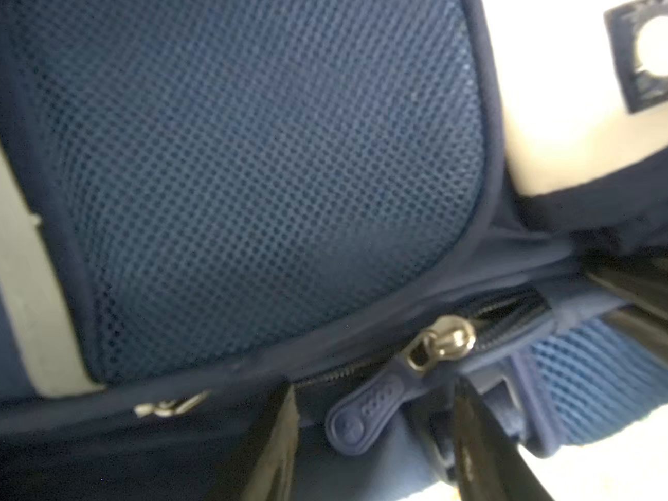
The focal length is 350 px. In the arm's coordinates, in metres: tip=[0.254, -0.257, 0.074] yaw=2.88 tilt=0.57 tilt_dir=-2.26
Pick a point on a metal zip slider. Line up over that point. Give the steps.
Metal zip slider: pixel (451, 337)
Going straight down, the gripper lands at: (367, 400)
Gap right in the picture ~ 0.018 m
Gap up in the picture ~ 0.018 m
Picture right, in the arm's axes = (cos(yaw), sin(yaw)) = (cos(2.88), sin(2.88)) = (-0.966, 0.259)
Picture up, in the arm's axes = (-sin(yaw), cos(yaw)) = (-0.259, -0.966)
Move = gap right * picture right + gap up * picture up = 0.018 * (-0.966, 0.259) + 0.018 * (-0.259, -0.966) = (-0.022, -0.013) m
New position = tip + move = (0.254, -0.257) + (-0.022, -0.013) = (0.232, -0.270) m
Length of the move = sqrt((-0.022)**2 + (-0.013)**2) = 0.026 m
Lined up to begin with (within 0.02 m)? 0.026 >= 0.02, so no
